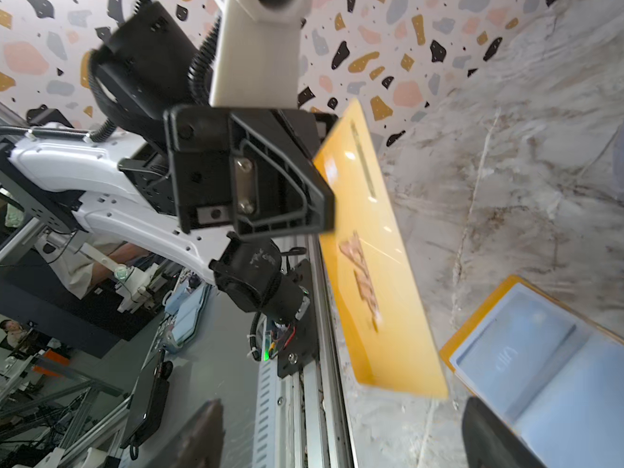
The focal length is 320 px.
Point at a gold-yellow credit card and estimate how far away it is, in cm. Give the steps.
Pixel: (376, 257)
Edge pixels: (327, 139), (404, 392)
Apparent span = √((404 − 327)² + (392 − 139)²) = 264 px
Physical span ≈ 8.6 cm
Distance = focal length × physical span ÷ apparent span = 320 × 8.6 ÷ 264 = 10.4 cm
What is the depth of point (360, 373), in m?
0.120
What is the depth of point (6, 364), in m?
2.269
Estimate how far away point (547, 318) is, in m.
0.259
